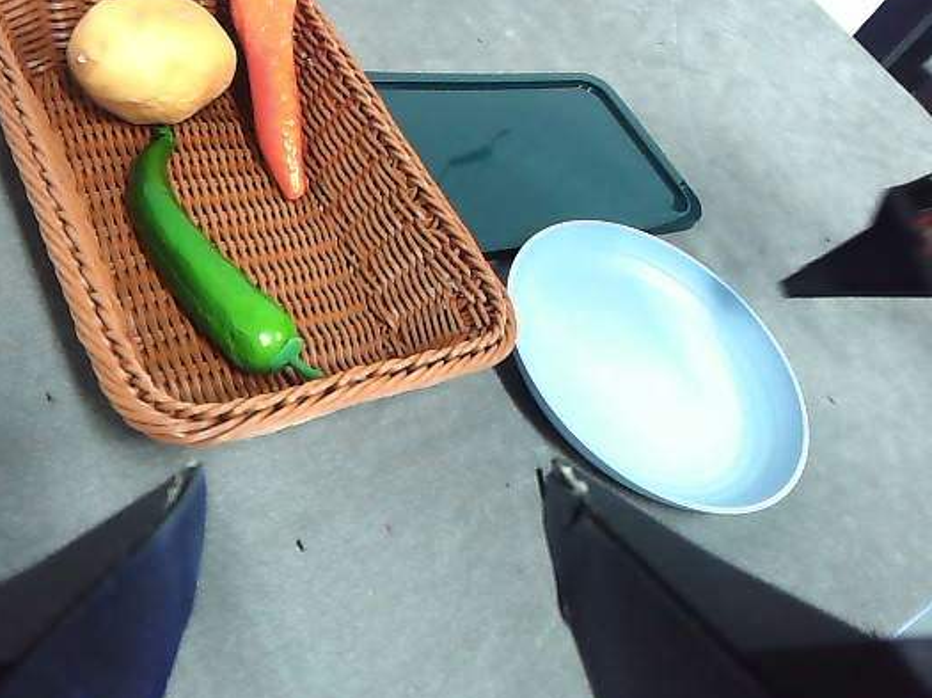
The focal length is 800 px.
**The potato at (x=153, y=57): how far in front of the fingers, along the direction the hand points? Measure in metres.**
0.300 m.

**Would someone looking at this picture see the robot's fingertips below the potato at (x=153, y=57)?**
Yep.

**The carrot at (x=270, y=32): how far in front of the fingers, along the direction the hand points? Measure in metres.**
0.350 m.

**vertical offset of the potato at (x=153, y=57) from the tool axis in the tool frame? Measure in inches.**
Up 2.2 in.

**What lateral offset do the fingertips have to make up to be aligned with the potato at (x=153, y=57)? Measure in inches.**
Left 4.3 in.

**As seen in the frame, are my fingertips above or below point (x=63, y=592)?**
Above.

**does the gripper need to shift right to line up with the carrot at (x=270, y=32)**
Nope.

